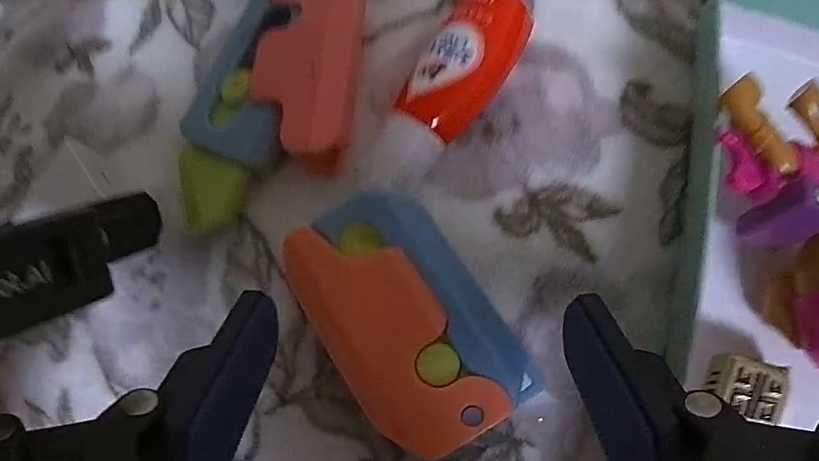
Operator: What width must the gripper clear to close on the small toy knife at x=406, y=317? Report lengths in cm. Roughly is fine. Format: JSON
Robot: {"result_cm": 4}
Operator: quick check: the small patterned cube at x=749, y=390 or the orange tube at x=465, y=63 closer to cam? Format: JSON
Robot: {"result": "small patterned cube"}
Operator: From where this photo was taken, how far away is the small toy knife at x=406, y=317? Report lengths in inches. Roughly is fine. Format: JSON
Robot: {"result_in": 5}
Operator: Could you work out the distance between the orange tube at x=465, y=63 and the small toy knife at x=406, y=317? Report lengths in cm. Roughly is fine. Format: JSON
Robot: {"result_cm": 7}
